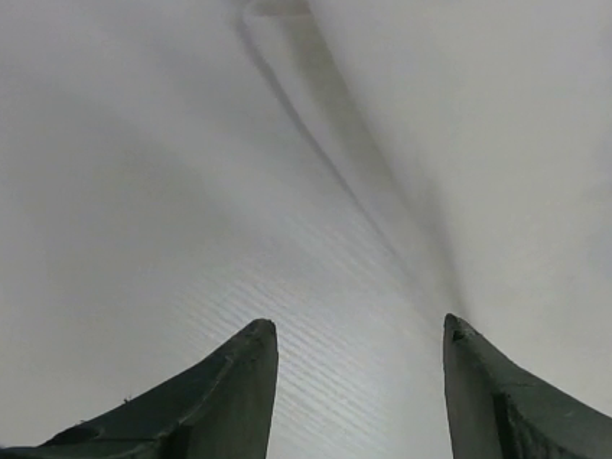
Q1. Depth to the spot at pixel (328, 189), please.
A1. Its depth is about 20.6 cm.

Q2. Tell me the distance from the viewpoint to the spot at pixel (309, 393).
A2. Close to 22.8 cm.

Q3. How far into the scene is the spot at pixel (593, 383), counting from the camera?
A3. About 21.9 cm from the camera.

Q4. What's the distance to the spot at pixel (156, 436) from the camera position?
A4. Somewhere near 7.2 cm.

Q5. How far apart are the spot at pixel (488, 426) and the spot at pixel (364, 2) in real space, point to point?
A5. About 14.3 cm apart.

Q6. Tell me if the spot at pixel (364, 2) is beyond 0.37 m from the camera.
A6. no

